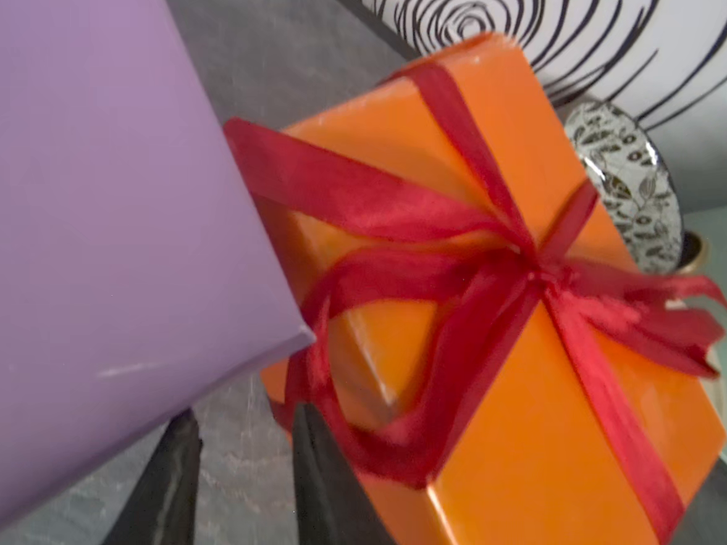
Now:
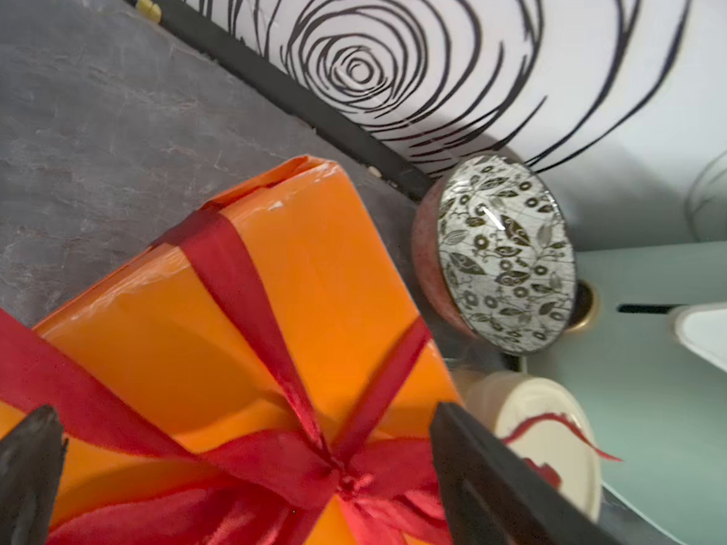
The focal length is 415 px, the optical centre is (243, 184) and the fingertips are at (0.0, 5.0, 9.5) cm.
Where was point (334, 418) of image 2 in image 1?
[535, 237]
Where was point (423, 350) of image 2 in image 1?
[596, 206]
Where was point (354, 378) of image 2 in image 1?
[545, 211]
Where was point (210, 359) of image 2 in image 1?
[439, 168]
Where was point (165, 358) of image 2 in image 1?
[405, 158]
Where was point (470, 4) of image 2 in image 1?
out of view
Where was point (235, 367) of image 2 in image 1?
[458, 180]
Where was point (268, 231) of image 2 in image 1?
[472, 79]
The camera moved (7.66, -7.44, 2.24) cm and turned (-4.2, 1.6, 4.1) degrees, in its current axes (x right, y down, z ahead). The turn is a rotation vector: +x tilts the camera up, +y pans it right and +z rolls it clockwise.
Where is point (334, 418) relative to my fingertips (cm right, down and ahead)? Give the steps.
Match in image 1: (535, 237)
Lens distortion: small
Corrected for the turn = (535, 237) rotated by (4.2, -1.6, -4.1) degrees = (519, 186)
Parallax in y = 186 − 418 = -232 px
Pixels from centre = 186 − 184 = 2 px
Depth = (focal length × move down − pixels from centre × move ahead) ÷ parallax = (415 × (-7.44) − 2 × 2.24) ÷ (-232) = (-3087.6 − 4.48) ÷ (-232) = -3092.08 ÷ (-232) = 13.3 cm
Right of the camera ≈ 2.9 cm
Down from the camera ≈ 7.1 cm
Offset = (right, down, depth) − fingertips = (2.9, 7.1, 13.3) − (0.0, 5.0, 9.5) = (2.9, 2.1, 3.8) cm
Between the fingers? no
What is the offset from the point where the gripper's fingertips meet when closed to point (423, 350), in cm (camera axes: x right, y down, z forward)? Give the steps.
Match in image 1: (596, 206)
Lens distortion: small
Corrected for the turn = (596, 206) rotated by (4.2, -1.6, -4.1) degrees = (576, 151)
Parallax in y = 151 − 350 = -199 px
Pixels from centre = 151 − 184 = -33 px
Depth = (focal length × move down − pixels from centre × move ahead) ÷ parallax = (415 × (-7.44) − (-33) × 2.24) ÷ (-199) = (-3087.6 − (-73.92)) ÷ (-199) = -3013.68 ÷ (-199) = 15.1 cm
Right of the camera ≈ 6.6 cm
Down from the camera ≈ 5.7 cm
Offset = (right, down, depth) − fingertips = (6.6, 5.7, 15.1) − (0.0, 5.0, 9.5) = (6.6, 0.7, 5.6) cm
Between the fingers? no
